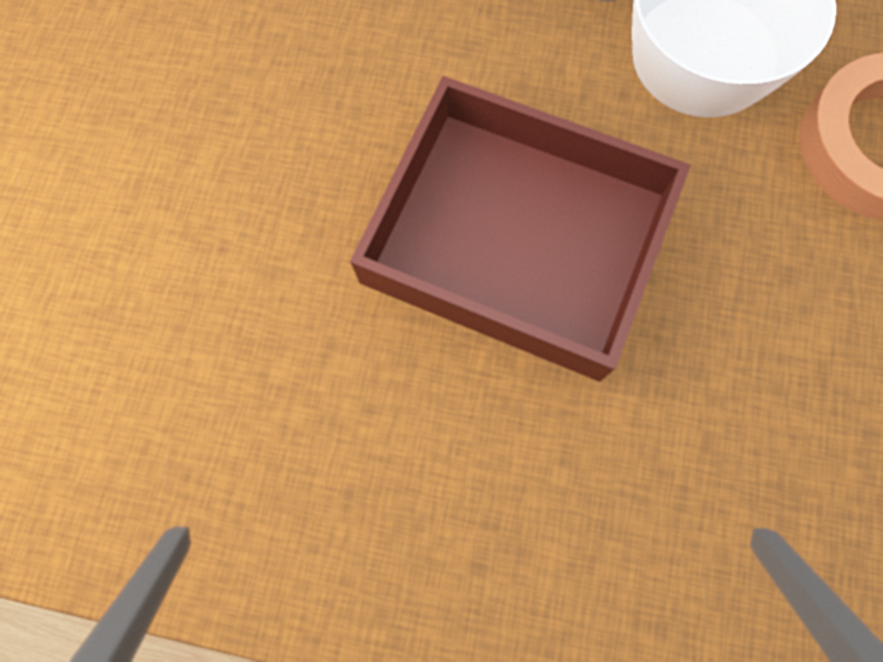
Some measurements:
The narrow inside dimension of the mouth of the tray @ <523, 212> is 0.131 m.
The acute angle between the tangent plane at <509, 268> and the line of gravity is 90 degrees.
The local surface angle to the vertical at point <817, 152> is 0 degrees.
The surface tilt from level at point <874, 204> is 90 degrees.
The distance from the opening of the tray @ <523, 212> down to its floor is 0.035 m.
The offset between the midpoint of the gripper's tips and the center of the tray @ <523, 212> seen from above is 0.185 m.
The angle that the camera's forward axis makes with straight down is 15 degrees.
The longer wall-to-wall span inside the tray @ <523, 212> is 0.159 m.
